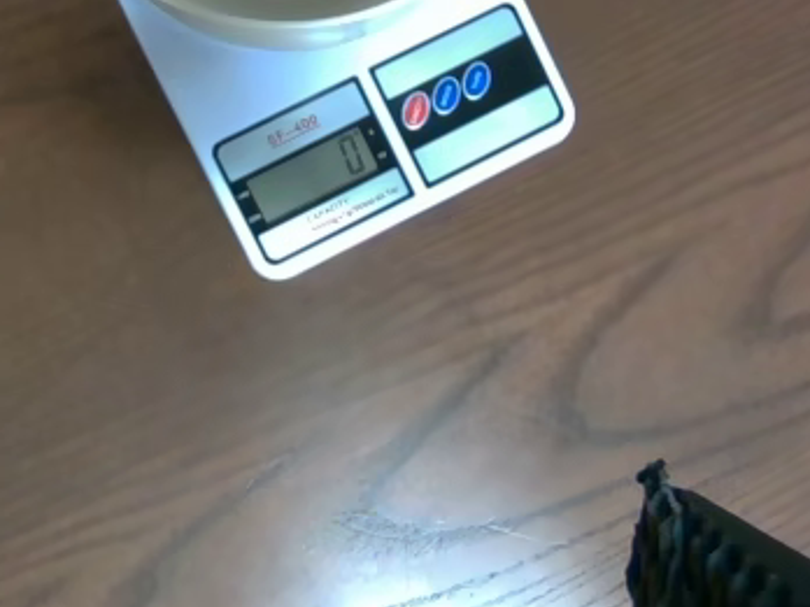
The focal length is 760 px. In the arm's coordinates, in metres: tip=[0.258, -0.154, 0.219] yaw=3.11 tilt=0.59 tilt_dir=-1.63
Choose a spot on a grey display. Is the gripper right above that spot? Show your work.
Grey display: at (336, 163)
Going straight down, the gripper lands at: (293, 415)
Error right in the picture ≈ 0.017 m
Error up in the picture ≈ 0.104 m
Picture right, in the arm's axes = (cos(yaw), sin(yaw)) = (cos(3.11), sin(3.11)) = (-1.000, 0.032)
Picture up, in the arm's axes = (-sin(yaw), cos(yaw)) = (-0.032, -1.000)
Move = error right * picture right + error up * picture up = 0.017 * (-1.000, 0.032) + 0.104 * (-0.032, -1.000) = (-0.020, -0.103) m
Goal = tip + move = (0.258, -0.154) + (-0.020, -0.103) = (0.238, -0.257) m
Distance to move = sqrt((-0.020)^2 + (-0.103)^2) = 0.105 m
Lined up (within 0.02 m)? 0.105 >= 0.02, so no
